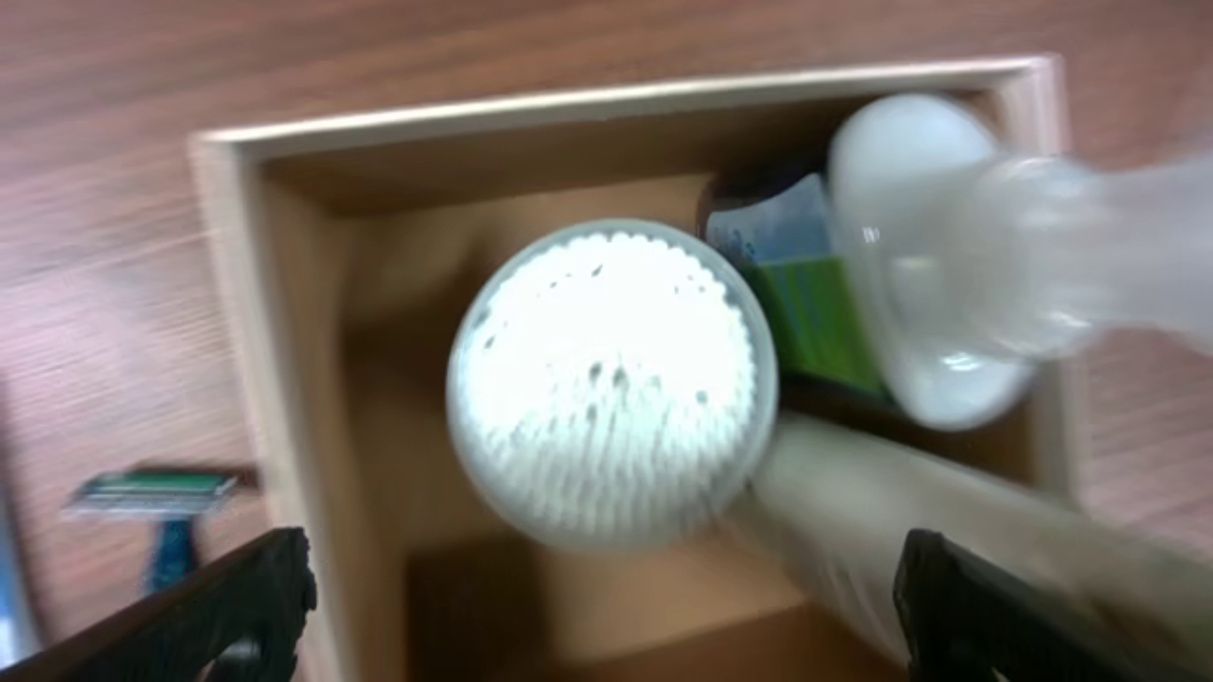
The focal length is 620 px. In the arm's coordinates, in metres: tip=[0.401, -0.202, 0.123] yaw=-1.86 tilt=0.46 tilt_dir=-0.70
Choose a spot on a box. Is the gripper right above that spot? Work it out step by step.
Box: pixel (361, 252)
Spot straight below the gripper: (561, 473)
Offset right in the image ≈ -0.059 m
Offset up in the image ≈ 0.059 m
Image right, in the arm's axes = (cos(yaw), sin(yaw)) = (cos(-1.86), sin(-1.86)) = (-0.285, -0.958)
Image up, in the arm's axes = (-sin(yaw), cos(yaw)) = (0.958, -0.285)
Move = offset right × image right + offset up × image up = -0.059 × (-0.285, -0.958) + 0.059 × (0.958, -0.285) = (0.073, 0.040) m
New position = tip + move = (0.401, -0.202) + (0.073, 0.040) = (0.474, -0.162) m
Length of the move = √(0.073² + 0.040²) = 0.083 m
Lined up (within 0.02 m)? 0.083 ≥ 0.02, so no
